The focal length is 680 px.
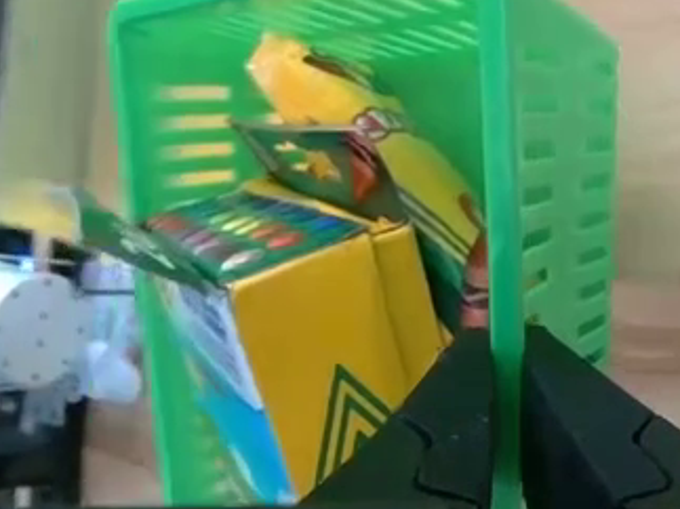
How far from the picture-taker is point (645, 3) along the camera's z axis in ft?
0.989

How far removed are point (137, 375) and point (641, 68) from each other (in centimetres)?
50.0

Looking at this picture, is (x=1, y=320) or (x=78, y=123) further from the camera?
(x=1, y=320)

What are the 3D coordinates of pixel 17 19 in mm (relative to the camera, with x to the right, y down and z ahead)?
(-126, -93, 295)

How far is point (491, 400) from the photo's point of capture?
79 millimetres

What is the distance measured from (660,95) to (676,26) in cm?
3.2

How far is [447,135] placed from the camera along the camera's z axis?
156mm

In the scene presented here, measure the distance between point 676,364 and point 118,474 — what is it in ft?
1.832

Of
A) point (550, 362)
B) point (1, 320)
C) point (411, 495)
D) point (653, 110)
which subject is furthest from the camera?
point (1, 320)

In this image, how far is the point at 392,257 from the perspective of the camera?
0.139 meters

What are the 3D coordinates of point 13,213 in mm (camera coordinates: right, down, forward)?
(-119, -15, 277)

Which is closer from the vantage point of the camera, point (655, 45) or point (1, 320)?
point (655, 45)

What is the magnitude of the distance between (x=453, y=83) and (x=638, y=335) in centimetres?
19.3

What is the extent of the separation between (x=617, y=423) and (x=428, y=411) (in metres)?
0.021

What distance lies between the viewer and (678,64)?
287 millimetres

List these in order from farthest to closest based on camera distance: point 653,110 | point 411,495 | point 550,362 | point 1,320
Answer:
point 1,320 → point 653,110 → point 550,362 → point 411,495

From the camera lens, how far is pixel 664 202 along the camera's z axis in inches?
11.34

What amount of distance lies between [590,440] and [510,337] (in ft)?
0.096

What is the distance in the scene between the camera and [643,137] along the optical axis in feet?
0.979

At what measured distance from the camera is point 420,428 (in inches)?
2.85

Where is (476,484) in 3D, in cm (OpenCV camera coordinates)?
(1.2, 2.1, 6.1)

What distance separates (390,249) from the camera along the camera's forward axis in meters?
0.139

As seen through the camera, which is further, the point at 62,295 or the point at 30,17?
the point at 62,295
